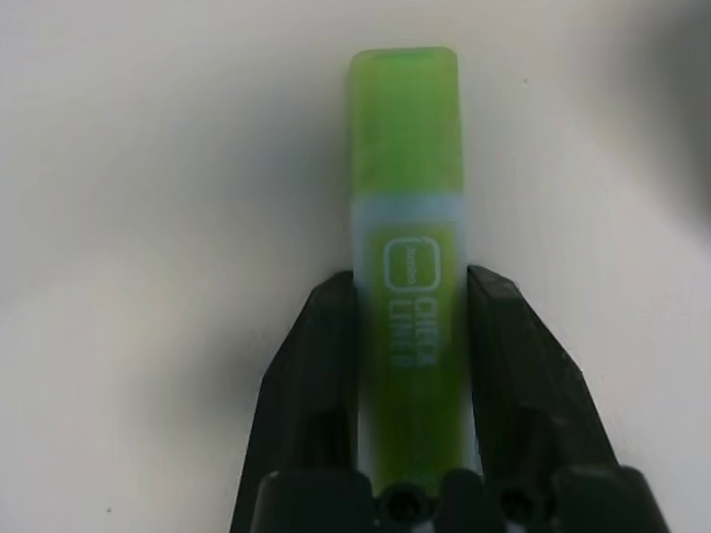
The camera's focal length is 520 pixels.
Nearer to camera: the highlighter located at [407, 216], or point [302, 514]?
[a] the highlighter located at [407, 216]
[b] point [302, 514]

b

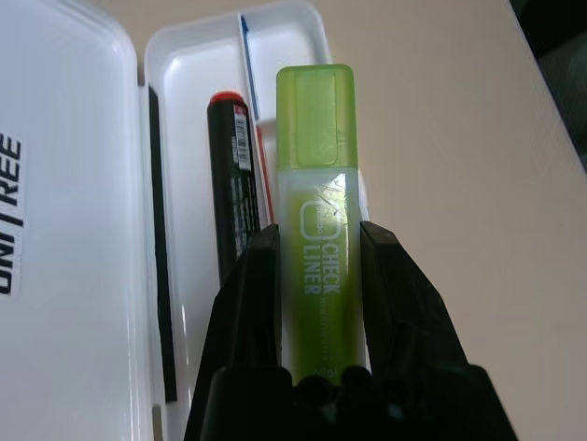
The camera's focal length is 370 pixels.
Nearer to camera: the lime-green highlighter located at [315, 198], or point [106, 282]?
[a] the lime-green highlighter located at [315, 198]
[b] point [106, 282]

a

